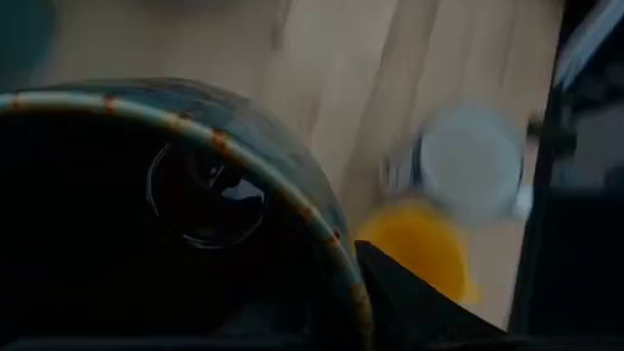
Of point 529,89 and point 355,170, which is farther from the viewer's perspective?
point 529,89

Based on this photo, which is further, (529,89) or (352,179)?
(529,89)

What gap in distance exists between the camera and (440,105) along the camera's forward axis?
0.416 meters

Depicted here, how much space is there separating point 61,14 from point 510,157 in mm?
390

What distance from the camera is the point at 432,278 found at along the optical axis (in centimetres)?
30.1

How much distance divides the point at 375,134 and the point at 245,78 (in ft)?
0.447

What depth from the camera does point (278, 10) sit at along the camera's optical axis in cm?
39.3

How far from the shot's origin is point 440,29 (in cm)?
43.5

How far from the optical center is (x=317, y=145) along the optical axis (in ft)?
1.231

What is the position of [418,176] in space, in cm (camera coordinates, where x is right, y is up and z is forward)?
(7.4, -0.1, 27.8)

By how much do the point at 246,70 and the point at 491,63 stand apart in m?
0.269

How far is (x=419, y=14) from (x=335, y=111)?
5.97 inches

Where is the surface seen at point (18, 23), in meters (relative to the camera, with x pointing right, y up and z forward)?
(-0.249, 0.129, 0.333)

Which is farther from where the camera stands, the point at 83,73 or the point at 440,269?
the point at 83,73

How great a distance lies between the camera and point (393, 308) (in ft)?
0.232

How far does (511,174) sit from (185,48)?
0.971 ft

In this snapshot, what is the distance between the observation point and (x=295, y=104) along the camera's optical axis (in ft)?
1.243

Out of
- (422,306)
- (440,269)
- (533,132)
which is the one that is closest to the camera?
(422,306)

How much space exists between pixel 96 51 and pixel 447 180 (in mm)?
312

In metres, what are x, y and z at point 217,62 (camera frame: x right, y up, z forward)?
(-0.087, 0.104, 0.369)

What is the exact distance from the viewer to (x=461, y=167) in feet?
0.950

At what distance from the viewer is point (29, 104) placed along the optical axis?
6.8 centimetres

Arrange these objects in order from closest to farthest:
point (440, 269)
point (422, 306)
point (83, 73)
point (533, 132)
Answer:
point (422, 306)
point (440, 269)
point (83, 73)
point (533, 132)
